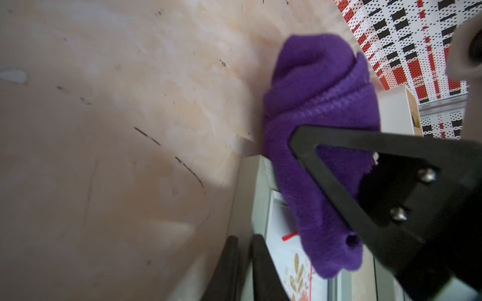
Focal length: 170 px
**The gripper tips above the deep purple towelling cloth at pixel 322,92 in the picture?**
No.

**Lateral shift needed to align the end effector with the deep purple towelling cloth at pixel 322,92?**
The arm's lateral step to align the jaws with the deep purple towelling cloth at pixel 322,92 is 52 millimetres right.

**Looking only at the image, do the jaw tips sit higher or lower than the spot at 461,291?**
The jaw tips are higher in the image.

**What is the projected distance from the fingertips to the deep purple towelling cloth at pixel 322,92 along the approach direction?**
Looking down the gripper's axis, the fingertips are behind the deep purple towelling cloth at pixel 322,92 by 51 millimetres.

